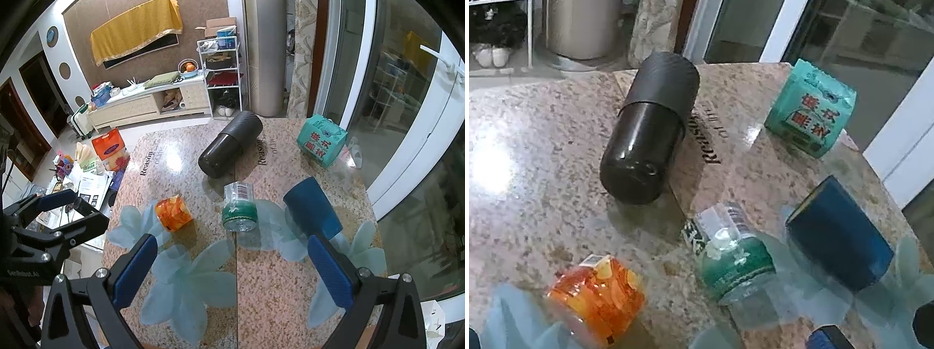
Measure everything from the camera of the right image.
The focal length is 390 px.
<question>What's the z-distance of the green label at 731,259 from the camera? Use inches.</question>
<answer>12.6 inches</answer>
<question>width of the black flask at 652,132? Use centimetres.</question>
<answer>7.2 centimetres</answer>
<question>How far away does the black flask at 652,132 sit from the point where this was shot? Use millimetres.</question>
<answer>372 millimetres</answer>
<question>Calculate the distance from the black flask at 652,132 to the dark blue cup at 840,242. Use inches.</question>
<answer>8.7 inches</answer>
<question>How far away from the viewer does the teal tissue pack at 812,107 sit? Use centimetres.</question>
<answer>43.4 centimetres</answer>
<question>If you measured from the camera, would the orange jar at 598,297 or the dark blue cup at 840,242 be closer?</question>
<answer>the orange jar</answer>
